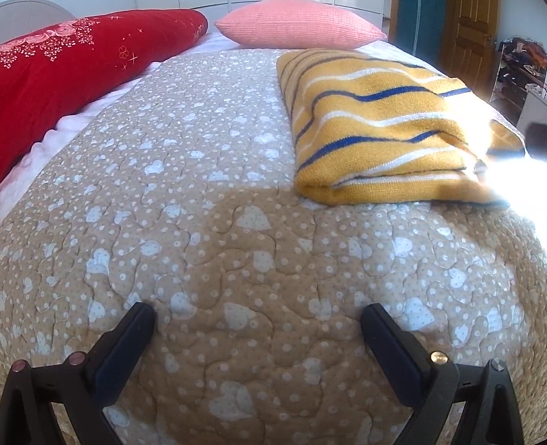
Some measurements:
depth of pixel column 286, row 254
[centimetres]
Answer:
Around 12.5 centimetres
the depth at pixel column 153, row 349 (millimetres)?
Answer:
Around 89 millimetres
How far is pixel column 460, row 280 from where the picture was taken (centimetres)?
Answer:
Around 11.1 centimetres
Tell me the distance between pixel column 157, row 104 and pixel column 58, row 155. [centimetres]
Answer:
Around 15.3 centimetres
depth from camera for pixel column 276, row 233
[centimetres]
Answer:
Around 13.5 centimetres
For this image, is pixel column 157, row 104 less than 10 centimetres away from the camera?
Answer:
No
